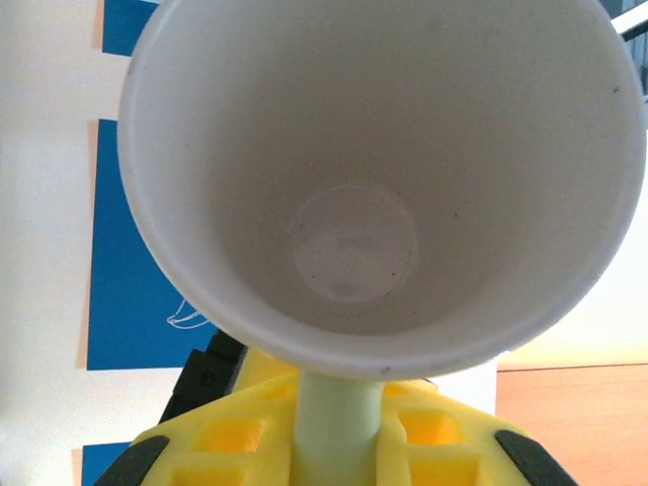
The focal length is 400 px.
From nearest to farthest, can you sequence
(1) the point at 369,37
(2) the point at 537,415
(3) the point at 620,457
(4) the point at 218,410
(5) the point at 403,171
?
1. (4) the point at 218,410
2. (1) the point at 369,37
3. (5) the point at 403,171
4. (2) the point at 537,415
5. (3) the point at 620,457

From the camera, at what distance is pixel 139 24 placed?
67.0 centimetres

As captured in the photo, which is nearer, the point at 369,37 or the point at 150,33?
the point at 150,33

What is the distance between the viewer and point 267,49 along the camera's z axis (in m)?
0.10

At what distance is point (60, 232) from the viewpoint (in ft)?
2.09

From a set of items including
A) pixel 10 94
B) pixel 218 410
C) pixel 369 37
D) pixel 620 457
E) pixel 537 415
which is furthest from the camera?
pixel 620 457

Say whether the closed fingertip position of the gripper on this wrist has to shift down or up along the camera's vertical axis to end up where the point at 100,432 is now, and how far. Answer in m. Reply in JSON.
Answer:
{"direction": "down", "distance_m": 0.283}

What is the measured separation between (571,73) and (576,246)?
0.114ft

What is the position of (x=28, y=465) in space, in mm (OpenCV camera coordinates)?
(-473, 356, 631)

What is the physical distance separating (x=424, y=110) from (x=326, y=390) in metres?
0.08

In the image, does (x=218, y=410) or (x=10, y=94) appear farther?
(x=10, y=94)

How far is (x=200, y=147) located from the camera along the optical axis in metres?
0.10

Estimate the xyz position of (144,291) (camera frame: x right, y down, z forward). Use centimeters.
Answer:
(-30.6, 8.3, 67.3)

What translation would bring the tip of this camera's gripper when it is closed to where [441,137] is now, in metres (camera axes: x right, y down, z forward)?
(0.030, -0.063, 0.014)

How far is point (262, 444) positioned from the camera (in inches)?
2.42

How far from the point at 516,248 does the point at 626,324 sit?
1408 millimetres

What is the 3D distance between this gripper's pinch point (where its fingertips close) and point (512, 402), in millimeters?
1178

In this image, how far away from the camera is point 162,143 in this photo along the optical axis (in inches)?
3.26

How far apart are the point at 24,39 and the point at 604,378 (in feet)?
5.15

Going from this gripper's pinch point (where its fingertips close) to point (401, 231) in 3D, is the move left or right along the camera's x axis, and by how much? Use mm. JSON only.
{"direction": "right", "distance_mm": 24}

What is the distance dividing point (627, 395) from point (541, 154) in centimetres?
146.1

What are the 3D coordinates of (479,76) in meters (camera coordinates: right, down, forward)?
(0.036, -0.038, 0.092)

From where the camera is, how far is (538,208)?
8.1cm

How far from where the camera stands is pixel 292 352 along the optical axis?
0.06m

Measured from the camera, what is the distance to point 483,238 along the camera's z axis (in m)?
0.10

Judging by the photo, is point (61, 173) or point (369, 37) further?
point (61, 173)

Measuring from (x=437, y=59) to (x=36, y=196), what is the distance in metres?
0.72
